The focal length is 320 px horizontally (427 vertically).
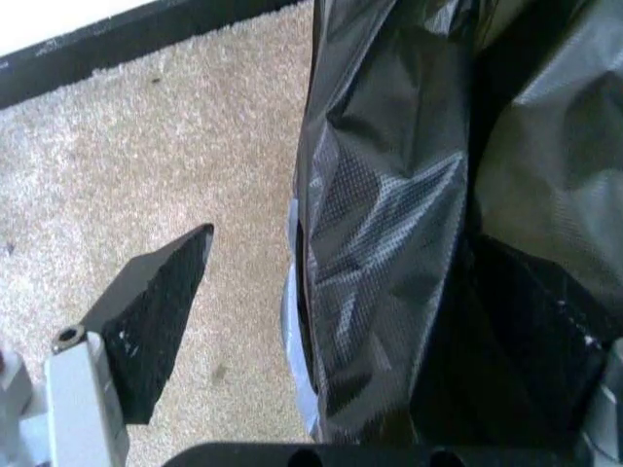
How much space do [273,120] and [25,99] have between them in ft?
1.062

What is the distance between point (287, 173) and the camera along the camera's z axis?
36.5 cm

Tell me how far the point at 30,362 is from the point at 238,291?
248 millimetres

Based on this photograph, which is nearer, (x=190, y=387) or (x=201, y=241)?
(x=201, y=241)

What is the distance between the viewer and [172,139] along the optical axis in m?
0.382

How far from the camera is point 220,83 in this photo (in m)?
0.384

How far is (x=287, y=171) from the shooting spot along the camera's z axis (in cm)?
36.5

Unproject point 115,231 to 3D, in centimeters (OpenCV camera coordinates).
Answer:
(-23.2, -0.4, 37.5)

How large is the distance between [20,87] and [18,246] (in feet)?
0.487

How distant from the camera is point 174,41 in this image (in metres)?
0.389

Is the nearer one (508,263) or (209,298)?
(508,263)

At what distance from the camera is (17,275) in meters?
0.375

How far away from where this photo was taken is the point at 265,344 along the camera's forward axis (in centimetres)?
34.4

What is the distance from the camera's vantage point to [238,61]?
38.5 cm

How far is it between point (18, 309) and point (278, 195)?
0.326 meters

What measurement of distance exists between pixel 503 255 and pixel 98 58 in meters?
0.461

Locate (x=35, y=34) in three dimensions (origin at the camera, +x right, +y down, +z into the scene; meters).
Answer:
(-0.302, -0.167, 0.345)

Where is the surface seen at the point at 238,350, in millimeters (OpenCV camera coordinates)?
(-78, 95, 346)

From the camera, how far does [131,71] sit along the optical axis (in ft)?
1.302

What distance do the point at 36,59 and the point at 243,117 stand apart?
245mm

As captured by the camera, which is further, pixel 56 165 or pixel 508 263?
pixel 56 165
